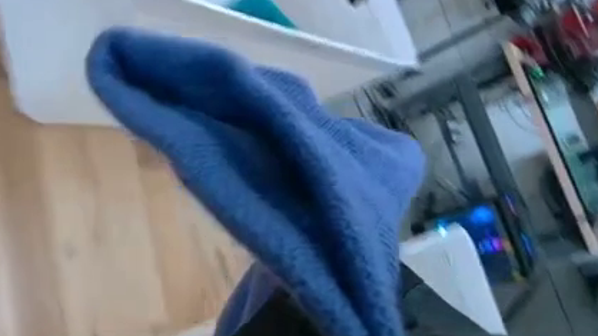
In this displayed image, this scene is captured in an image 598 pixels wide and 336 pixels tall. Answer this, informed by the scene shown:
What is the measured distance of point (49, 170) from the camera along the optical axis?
385 mm

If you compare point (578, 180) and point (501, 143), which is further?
point (501, 143)

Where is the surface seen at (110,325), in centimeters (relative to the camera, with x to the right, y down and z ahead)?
(-15.9, 13.2, 38.1)

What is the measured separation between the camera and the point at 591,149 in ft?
10.219

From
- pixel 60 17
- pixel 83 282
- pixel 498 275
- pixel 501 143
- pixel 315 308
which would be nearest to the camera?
pixel 315 308

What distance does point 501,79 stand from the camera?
326.7 centimetres

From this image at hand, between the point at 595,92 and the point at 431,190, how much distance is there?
1.336 m

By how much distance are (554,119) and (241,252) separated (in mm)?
2984

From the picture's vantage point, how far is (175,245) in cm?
46.0

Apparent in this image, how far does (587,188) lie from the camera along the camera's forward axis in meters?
2.830

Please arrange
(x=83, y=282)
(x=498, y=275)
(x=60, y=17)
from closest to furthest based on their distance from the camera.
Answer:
(x=60, y=17) → (x=83, y=282) → (x=498, y=275)

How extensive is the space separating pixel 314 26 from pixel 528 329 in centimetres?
405.0

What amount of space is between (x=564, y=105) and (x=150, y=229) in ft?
11.243

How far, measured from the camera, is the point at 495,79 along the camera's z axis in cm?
328.5

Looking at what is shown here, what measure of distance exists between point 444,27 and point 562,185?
1.458 m

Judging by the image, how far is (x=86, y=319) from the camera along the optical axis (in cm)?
36.7

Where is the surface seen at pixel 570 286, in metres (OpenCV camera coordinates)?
(2.378, 1.045, 4.148)

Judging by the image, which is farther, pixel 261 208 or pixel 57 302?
pixel 57 302

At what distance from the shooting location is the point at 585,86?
10.682ft

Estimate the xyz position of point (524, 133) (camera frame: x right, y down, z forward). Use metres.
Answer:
(1.512, -0.231, 3.182)

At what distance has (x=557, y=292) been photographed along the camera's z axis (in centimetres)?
418.9

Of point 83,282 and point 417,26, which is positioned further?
point 417,26

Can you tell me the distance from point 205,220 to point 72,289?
16.5cm
